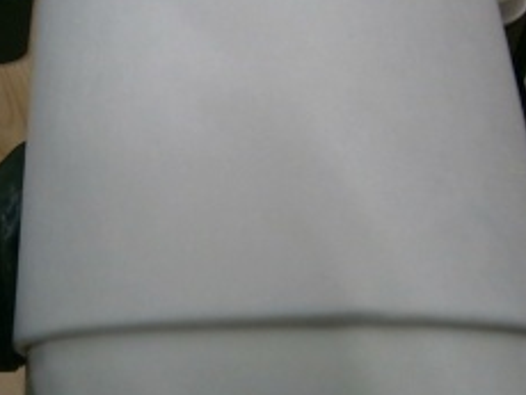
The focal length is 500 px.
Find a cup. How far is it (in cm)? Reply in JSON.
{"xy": [282, 87], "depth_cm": 6.1}
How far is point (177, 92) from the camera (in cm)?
6.2
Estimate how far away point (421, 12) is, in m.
0.066
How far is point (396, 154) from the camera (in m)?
0.060
